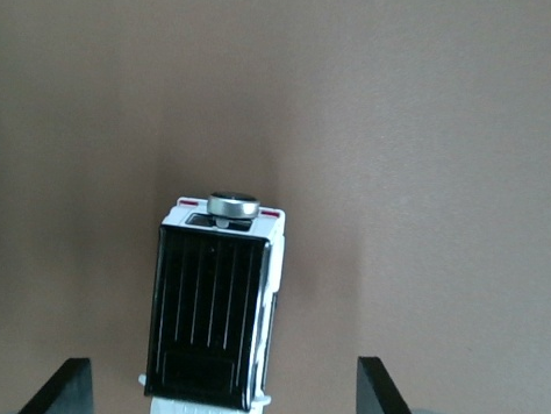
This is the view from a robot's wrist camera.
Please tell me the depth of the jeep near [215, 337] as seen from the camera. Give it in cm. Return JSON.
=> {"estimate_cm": 17.2}
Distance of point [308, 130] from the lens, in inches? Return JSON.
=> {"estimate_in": 8.3}
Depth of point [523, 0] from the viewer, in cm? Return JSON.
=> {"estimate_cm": 20.1}
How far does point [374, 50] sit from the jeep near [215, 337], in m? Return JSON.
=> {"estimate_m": 0.143}
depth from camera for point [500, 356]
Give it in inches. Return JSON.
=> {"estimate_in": 8.7}
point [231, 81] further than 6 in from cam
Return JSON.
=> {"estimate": true}
